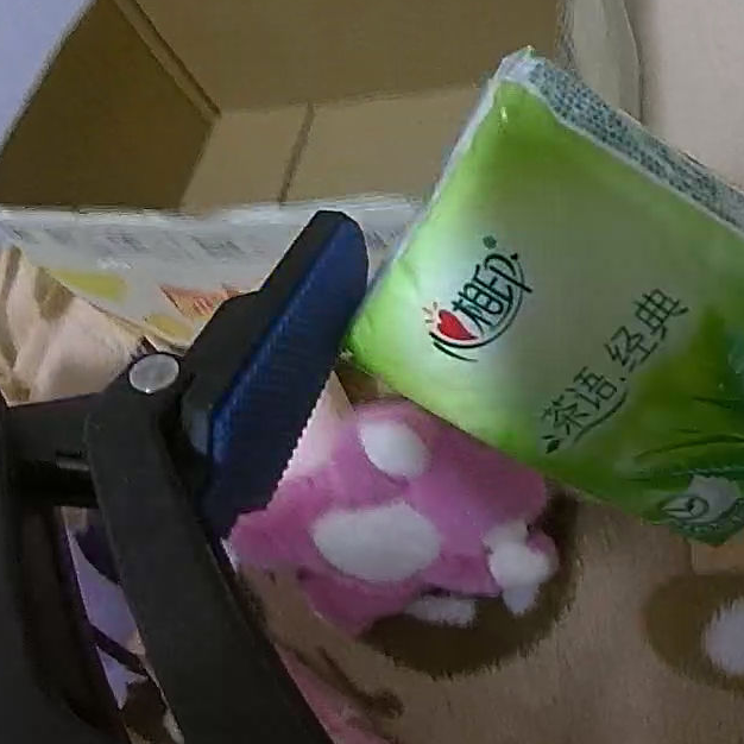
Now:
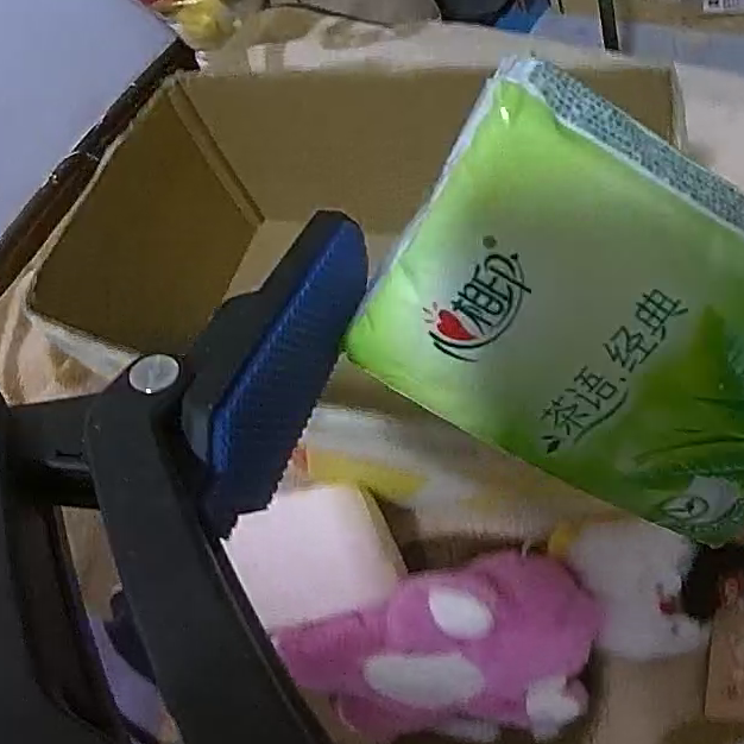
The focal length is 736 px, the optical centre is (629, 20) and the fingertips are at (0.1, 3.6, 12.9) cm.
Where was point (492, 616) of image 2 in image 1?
[432, 450]
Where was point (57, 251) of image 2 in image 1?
[11, 142]
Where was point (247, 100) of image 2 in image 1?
out of view
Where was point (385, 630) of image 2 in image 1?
[330, 484]
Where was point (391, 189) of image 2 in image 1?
[334, 65]
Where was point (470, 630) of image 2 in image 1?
[410, 468]
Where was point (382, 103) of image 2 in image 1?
out of view
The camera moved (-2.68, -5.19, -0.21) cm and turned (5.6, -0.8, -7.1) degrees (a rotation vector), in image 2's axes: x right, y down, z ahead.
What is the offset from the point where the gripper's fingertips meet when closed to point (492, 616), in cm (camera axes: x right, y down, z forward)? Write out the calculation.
Match in image 1: (432, 450)
Lens distortion: large, but it mostly cancels out here
With the camera's turn undone = (432, 450) rotated by (-5.6, 0.8, 7.1) degrees = (372, 521)
Parallax in x = 372 - 492 = -120 px
Pixels from centre = 372 - 629 = -257 px
Depth = (focal length * move right - pixels from centre * move ahead) / parallax = (736 * (-2.68) - (-257) * (-0.21)) / (-120) = (-1972.48 - 53.97) / (-120) = -2026.45 / (-120) = 16.9 cm
Right of the camera ≈ -4.2 cm
Down from the camera ≈ 18.5 cm
From the fingertips = (right, down, depth) - fingertips = (-4.2, 18.5, 16.9) - (0.1, 3.6, 12.9) = (-4.3, 14.9, 4.0) cm
Between the fingers? no
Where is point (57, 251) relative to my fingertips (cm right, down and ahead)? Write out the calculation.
Match in image 1: (11, 142)
Lens distortion: too large to triangulate
Depth ≈ 21.7 cm
Right of the camera ≈ -22.9 cm
Down from the camera ≈ 9.3 cm
From the fingertips = (right, down, depth) - fingertips = (-22.9, 9.3, 21.7) - (0.1, 3.6, 12.9) = (-23.0, 5.7, 8.8) cm
Between the fingers? no
